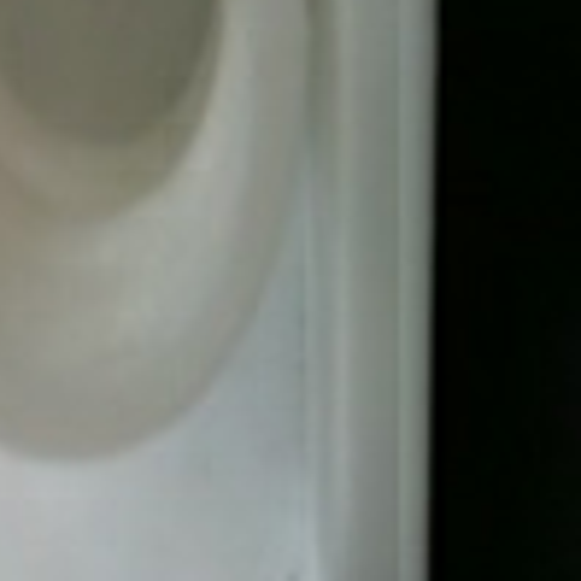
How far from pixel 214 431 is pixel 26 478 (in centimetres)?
2.8

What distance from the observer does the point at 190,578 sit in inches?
5.60

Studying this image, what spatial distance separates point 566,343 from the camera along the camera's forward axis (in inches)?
5.07

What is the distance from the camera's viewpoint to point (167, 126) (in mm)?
125

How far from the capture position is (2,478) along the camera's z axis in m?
0.139

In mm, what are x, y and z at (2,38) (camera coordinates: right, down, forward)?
(-38, -19, 123)

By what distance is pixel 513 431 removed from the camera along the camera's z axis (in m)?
0.132

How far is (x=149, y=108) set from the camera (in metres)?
0.125

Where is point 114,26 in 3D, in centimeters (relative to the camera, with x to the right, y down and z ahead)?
(-2.3, -2.0, 12.3)

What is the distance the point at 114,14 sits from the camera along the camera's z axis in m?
0.123

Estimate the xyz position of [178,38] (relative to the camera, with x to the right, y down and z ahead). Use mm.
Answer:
(-15, -19, 123)

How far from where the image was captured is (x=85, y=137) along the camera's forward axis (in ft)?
0.411

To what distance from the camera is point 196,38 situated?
12.3 cm
